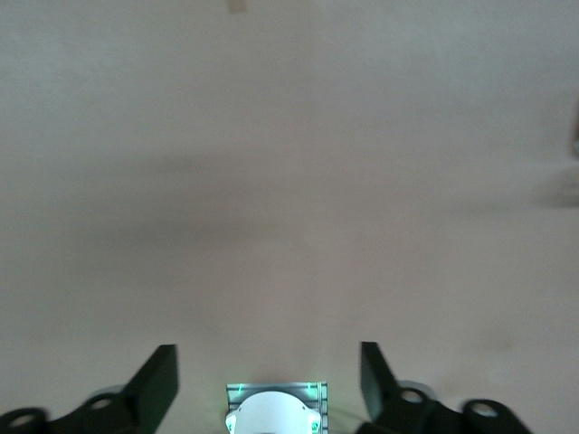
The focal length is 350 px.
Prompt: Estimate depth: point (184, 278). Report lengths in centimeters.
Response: It's 58.6 cm away.

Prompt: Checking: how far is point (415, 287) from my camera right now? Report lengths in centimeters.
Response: That's 58.7 cm.

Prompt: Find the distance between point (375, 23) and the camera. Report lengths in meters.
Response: Its depth is about 0.447 m.

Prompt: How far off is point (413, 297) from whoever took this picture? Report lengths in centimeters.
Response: Looks like 59.4 cm.

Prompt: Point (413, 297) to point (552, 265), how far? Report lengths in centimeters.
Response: ~22.8 cm

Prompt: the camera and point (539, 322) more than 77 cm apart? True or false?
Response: False.

